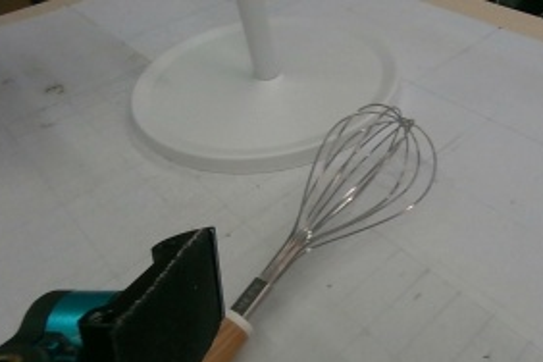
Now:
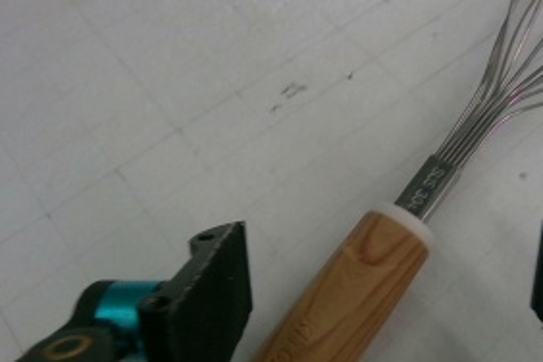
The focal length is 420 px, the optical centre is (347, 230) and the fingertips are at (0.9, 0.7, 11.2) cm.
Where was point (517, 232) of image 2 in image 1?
[321, 321]
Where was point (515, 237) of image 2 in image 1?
[319, 324]
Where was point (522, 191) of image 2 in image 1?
[328, 295]
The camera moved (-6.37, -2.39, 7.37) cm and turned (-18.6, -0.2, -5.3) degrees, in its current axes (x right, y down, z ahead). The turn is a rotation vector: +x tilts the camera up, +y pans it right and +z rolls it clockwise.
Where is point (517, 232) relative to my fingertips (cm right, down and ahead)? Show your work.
In image 1: (321, 321)
Lens distortion: small
Corrected for the turn = (321, 321) rotated by (18.6, 0.2, 5.3) degrees = (321, 181)
Parallax in x = 321 - 517 = -196 px
Pixels from centre = 321 - 347 = -26 px
Depth = (focal length * move right - pixels from centre * move ahead) / parallax = (420 * (-6.37) - (-26) * 7.37) / (-196) = (-2675.4 - (-191.62)) / (-196) = -2483.78 / (-196) = 12.7 cm
Right of the camera = (x - centre x) * depth / focal length = (517 - 347) * 12.7 / 420 = 5.1 cm
Down from the camera = (y - centre y) * depth / focal length = (232 - 230) * 12.7 / 420 = 0.1 cm
Offset = (right, down, depth) - fingertips = (5.1, 0.1, 12.7) - (0.9, 0.7, 11.2) = (4.2, -0.6, 1.5) cm
Between the fingers? no
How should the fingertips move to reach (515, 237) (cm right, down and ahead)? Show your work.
In image 1: (319, 324)
Lens distortion: small
Corrected for the turn = (319, 324) rotated by (18.6, 0.2, 5.3) degrees = (319, 183)
Parallax in x = 319 - 515 = -196 px
Pixels from centre = 319 - 347 = -28 px
Depth = (focal length * move right - pixels from centre * move ahead) / parallax = (420 * (-6.37) - (-28) * 7.37) / (-196) = (-2675.4 - (-206.36)) / (-196) = -2469.04 / (-196) = 12.6 cm
Right of the camera = (x - centre x) * depth / focal length = (515 - 347) * 12.6 / 420 = 5.0 cm
Down from the camera = (y - centre y) * depth / focal length = (237 - 230) * 12.6 / 420 = 0.2 cm
Offset = (right, down, depth) - fingertips = (5.0, 0.2, 12.6) - (0.9, 0.7, 11.2) = (4.1, -0.5, 1.4) cm
Between the fingers? maybe
